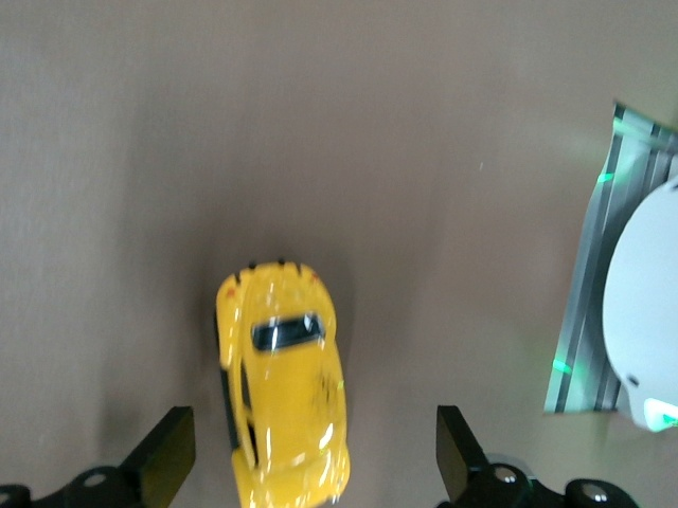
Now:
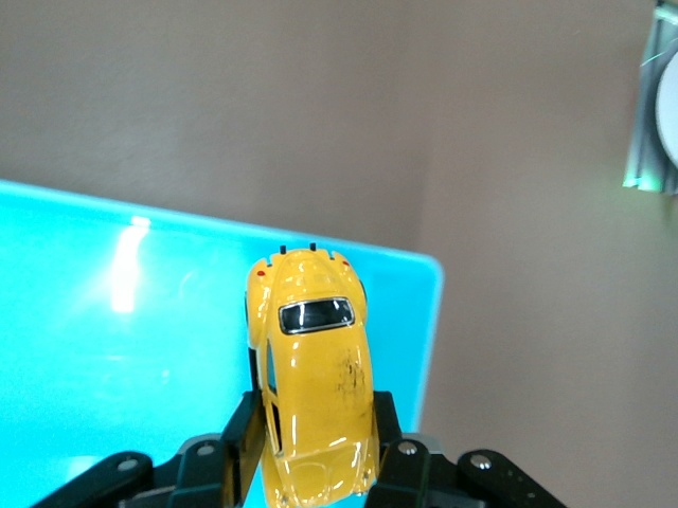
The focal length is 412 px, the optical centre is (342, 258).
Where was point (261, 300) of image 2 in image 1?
moved
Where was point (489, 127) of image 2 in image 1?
hidden
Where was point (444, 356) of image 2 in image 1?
out of view
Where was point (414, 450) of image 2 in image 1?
on the gripper
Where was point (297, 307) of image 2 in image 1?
moved
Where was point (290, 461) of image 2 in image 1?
moved
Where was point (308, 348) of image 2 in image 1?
moved
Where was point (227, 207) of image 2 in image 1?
out of view
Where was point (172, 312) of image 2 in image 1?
out of view
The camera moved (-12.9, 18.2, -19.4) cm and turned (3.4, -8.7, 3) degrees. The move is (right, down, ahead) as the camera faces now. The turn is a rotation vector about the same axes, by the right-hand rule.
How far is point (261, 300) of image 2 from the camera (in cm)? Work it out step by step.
Same point in image 1: it moved, so can't triangulate
Estimated depth ≈ 14.5 cm
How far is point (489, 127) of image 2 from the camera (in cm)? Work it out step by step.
Same point in image 1: hidden, so can't triangulate
Estimated depth ≈ 36.7 cm
